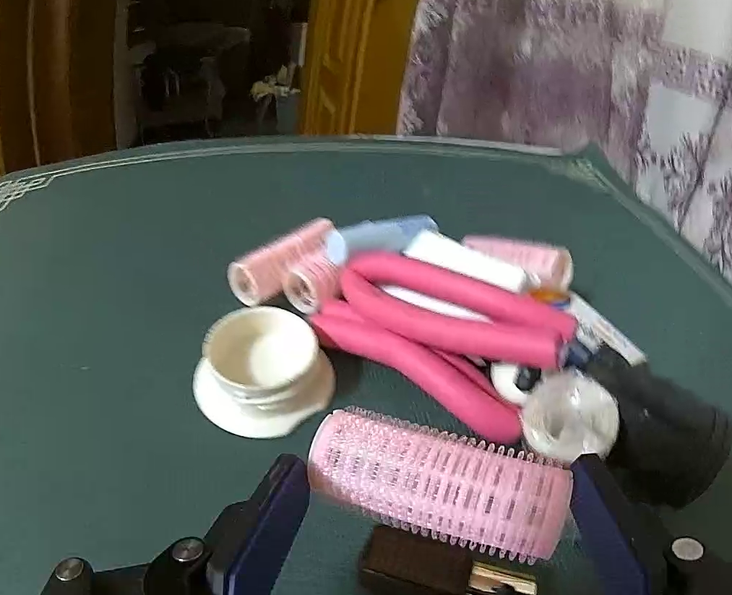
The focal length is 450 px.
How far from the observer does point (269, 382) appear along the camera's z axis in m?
0.194

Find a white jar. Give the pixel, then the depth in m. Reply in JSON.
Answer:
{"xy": [266, 369], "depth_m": 0.199}

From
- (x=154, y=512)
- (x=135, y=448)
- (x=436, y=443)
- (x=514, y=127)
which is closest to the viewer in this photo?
(x=436, y=443)

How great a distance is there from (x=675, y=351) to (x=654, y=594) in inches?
9.98

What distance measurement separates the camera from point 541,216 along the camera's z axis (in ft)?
1.237

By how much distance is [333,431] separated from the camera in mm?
118

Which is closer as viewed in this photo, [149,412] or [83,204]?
[149,412]

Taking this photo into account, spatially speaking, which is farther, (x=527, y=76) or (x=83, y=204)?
(x=527, y=76)

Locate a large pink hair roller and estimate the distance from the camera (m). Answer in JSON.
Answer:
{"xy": [438, 496], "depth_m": 0.102}

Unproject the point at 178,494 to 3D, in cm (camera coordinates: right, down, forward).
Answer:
(-7.7, 7.5, 15.3)

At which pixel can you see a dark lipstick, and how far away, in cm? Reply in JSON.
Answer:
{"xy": [452, 572], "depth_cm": 12.0}

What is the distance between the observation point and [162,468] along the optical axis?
0.530ft

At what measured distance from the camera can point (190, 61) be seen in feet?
8.206

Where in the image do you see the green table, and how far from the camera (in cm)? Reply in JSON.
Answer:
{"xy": [71, 413], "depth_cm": 17.5}

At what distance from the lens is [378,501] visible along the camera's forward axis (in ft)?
0.351

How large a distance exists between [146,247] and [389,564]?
25.4 cm

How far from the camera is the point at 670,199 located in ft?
1.358

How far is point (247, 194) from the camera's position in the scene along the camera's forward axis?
0.347m

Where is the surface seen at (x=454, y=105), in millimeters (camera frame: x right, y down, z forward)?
(114, -268, 569)

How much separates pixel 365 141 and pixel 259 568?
45.4 cm

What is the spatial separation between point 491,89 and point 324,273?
47.9 centimetres
